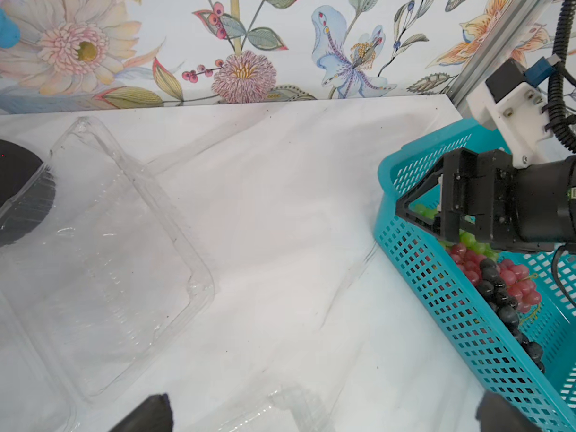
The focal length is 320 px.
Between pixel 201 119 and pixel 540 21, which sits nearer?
pixel 201 119

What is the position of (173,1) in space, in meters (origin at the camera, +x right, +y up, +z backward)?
(-0.114, 0.206, -0.356)

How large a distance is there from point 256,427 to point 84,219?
0.248 metres

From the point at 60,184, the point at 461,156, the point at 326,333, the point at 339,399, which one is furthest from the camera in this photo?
the point at 60,184

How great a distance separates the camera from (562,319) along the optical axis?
1.323ft

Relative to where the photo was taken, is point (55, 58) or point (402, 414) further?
point (55, 58)

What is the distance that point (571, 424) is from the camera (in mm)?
226

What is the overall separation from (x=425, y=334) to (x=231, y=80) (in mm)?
399

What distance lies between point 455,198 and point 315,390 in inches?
8.29

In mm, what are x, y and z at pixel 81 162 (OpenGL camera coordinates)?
(-216, 51, -372)

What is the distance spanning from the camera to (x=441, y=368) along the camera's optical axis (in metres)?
0.335

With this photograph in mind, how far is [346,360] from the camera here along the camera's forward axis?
320mm

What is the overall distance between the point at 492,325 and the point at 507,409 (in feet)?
0.779

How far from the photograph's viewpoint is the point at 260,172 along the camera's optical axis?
0.422 meters

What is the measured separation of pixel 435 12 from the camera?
1.604 feet

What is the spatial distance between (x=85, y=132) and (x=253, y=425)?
1.127ft

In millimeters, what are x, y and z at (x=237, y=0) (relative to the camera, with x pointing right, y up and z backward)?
(-53, 224, -377)

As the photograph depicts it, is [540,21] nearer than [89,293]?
No

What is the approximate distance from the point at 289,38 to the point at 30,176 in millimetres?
323

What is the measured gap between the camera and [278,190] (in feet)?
1.354

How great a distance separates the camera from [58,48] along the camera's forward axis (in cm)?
35.7

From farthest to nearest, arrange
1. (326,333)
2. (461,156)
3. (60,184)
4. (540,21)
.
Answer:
(540,21) > (60,184) > (326,333) > (461,156)

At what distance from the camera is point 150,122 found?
0.420 meters
